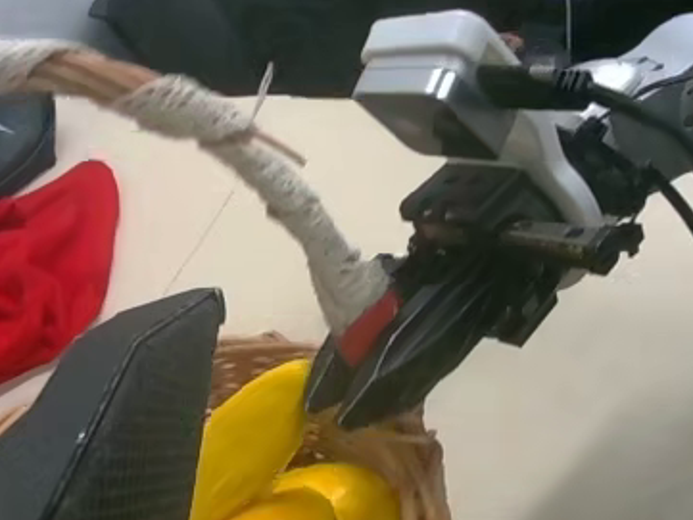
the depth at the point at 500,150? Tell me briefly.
About 0.235m.
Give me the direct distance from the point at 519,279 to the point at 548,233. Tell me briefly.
That's roughly 0.020m.
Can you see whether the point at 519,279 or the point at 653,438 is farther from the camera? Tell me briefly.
The point at 653,438.
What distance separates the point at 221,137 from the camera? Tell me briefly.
Estimated at 0.176m.
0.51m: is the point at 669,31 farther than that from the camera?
No
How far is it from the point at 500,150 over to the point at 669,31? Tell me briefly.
It's about 0.132m.
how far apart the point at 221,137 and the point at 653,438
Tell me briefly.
Best guess: 0.318m.
